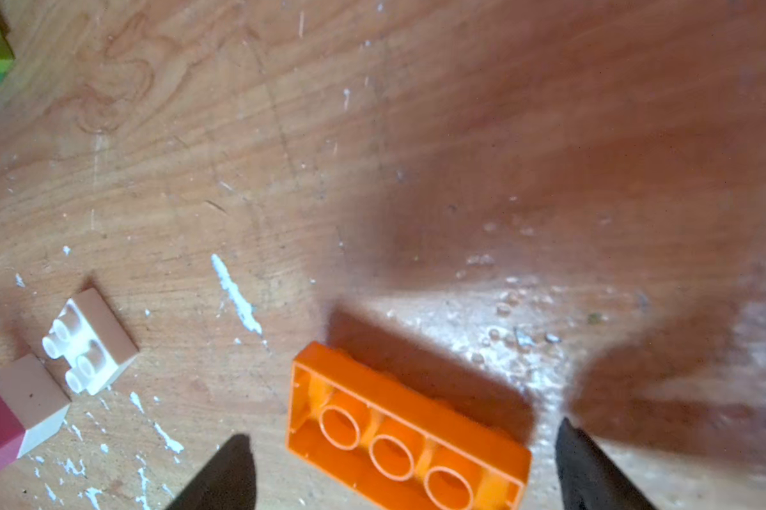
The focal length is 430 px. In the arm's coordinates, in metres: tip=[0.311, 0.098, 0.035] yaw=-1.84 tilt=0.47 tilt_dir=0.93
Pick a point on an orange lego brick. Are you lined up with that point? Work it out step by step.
Orange lego brick: pixel (407, 454)
Spot straight below the gripper: (430, 416)
Offset right in the image: about -0.005 m
Offset up in the image: about -0.012 m
Image right, in the arm's axes = (cos(yaw), sin(yaw)) = (cos(-1.84), sin(-1.84)) = (-0.266, -0.964)
Image up, in the arm's axes = (-sin(yaw), cos(yaw)) = (0.964, -0.266)
Move = offset right * image right + offset up * image up = -0.005 * (-0.266, -0.964) + (-0.012) * (0.964, -0.266) = (-0.010, 0.008) m
Goal = tip + move = (0.311, 0.098) + (-0.010, 0.008) = (0.301, 0.106) m
Distance to move = sqrt((-0.010)^2 + 0.008^2) = 0.013 m
Lined up (within 0.02 m)? 0.013 < 0.02, so yes
